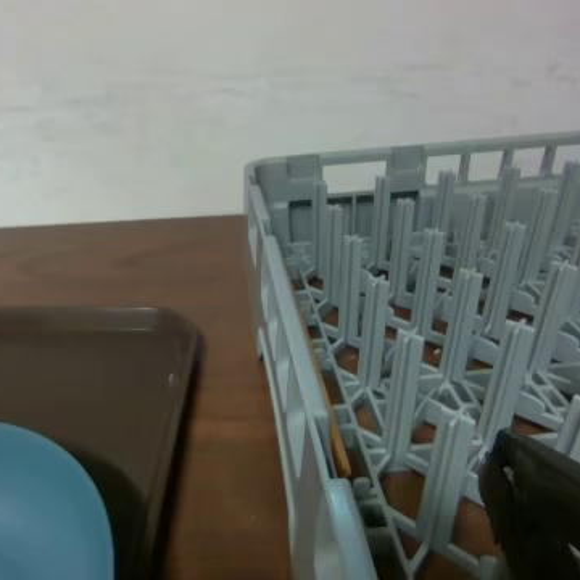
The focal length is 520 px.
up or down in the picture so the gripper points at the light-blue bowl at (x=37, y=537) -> down
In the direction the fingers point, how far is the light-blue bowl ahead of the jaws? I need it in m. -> 0.113 metres
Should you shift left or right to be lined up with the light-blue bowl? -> left
